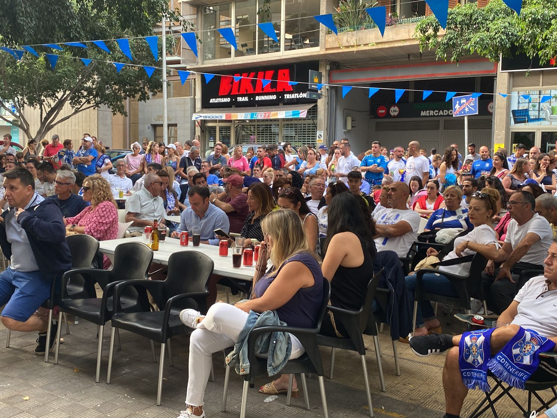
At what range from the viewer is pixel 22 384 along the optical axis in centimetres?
417

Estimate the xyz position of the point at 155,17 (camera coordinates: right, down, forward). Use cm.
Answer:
(-284, -442, 1373)

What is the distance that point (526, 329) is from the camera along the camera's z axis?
3288 millimetres

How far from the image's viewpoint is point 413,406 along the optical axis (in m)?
3.90

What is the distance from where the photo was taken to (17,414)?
3680mm

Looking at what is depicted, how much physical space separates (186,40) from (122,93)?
15781mm

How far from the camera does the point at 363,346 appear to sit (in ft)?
12.3

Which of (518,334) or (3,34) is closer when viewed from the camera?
(518,334)

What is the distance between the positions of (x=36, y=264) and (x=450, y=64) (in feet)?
60.7

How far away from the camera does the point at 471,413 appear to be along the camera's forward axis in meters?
3.68

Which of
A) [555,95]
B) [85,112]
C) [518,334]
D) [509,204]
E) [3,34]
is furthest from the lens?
[85,112]

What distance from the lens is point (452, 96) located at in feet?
71.5

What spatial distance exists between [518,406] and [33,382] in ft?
10.5

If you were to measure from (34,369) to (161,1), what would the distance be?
11414 millimetres

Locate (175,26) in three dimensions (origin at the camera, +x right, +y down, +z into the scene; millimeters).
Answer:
(-4772, -8452, 27556)

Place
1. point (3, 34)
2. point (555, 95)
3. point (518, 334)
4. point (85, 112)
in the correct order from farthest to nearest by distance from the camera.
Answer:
point (85, 112)
point (555, 95)
point (3, 34)
point (518, 334)

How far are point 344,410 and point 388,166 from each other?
910cm

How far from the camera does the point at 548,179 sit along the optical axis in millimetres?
10703

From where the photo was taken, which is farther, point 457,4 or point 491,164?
point 457,4

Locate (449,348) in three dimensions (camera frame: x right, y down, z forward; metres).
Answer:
(1.02, 0.83, 3.54)

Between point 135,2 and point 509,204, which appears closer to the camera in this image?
point 509,204

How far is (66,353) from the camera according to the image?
4847 millimetres

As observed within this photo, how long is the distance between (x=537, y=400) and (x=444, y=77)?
18.5 m
